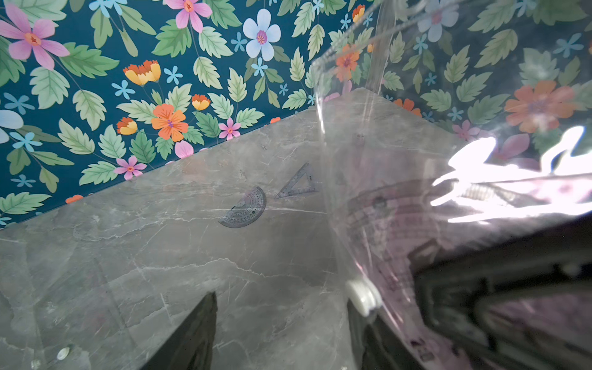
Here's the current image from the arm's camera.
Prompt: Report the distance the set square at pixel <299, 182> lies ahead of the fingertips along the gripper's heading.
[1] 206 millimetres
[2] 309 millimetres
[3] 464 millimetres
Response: [2]

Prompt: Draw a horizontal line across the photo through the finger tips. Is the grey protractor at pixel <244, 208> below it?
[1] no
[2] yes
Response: [1]

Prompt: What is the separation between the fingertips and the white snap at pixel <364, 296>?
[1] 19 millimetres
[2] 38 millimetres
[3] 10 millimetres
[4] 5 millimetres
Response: [2]

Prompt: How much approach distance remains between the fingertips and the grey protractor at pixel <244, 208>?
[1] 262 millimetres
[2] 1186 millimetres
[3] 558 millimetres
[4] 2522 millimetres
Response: [1]

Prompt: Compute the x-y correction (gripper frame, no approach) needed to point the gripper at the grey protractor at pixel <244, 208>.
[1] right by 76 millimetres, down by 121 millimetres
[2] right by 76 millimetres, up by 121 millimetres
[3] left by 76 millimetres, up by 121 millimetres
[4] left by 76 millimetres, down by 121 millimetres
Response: [4]

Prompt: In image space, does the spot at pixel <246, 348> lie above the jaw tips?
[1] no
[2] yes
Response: [1]

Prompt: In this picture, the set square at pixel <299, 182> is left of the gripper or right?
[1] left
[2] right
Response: [2]

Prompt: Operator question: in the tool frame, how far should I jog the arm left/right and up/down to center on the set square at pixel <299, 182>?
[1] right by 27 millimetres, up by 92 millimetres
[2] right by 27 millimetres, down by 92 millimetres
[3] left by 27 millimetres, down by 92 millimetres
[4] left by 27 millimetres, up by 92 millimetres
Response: [2]

